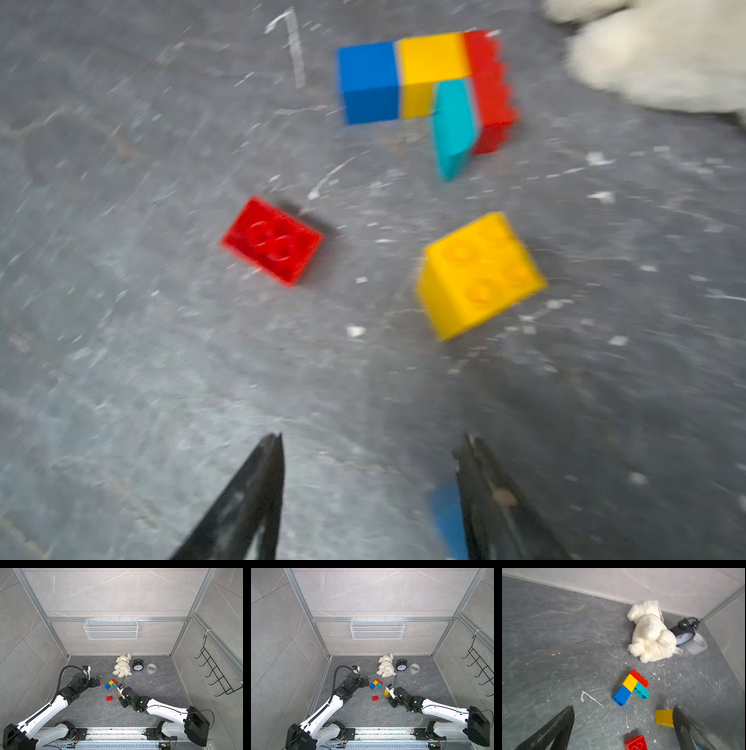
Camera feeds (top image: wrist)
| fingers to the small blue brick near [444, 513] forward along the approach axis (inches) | 1.7 |
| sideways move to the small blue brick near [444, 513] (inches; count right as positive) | 1.2 |
